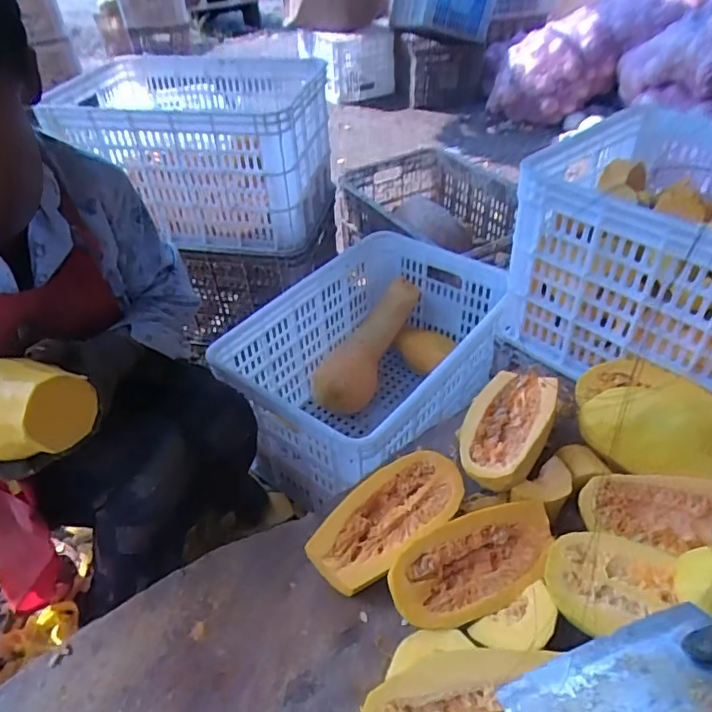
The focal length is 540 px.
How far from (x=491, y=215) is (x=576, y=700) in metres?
1.35

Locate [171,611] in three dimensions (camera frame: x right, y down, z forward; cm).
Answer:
(-19.8, 27.5, 58.0)

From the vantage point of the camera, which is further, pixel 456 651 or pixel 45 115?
pixel 45 115

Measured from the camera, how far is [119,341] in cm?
69.7

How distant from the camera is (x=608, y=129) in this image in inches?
35.73

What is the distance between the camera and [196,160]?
100.2 cm

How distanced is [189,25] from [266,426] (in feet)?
7.67

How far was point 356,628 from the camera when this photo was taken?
1.845 feet

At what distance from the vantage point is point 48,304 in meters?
0.64

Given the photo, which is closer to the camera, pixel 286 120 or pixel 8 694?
pixel 8 694

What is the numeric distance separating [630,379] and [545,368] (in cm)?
16.4

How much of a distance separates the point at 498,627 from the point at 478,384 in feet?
1.86

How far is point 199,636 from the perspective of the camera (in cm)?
56.3

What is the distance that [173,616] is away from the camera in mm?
576

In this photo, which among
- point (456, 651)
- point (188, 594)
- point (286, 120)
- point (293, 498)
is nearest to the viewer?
point (456, 651)

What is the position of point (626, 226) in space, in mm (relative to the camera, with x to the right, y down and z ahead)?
(339, -162, 675)

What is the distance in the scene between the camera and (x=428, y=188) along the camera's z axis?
5.633ft

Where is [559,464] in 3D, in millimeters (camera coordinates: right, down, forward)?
(243, 130, 644)

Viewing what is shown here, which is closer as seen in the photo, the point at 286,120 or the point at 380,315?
the point at 286,120

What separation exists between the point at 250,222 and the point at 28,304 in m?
0.56

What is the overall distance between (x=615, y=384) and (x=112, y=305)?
0.69 metres

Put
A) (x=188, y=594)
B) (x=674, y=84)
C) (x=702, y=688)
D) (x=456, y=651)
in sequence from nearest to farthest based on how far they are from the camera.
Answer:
(x=702, y=688), (x=456, y=651), (x=188, y=594), (x=674, y=84)

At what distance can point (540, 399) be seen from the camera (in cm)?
72.7
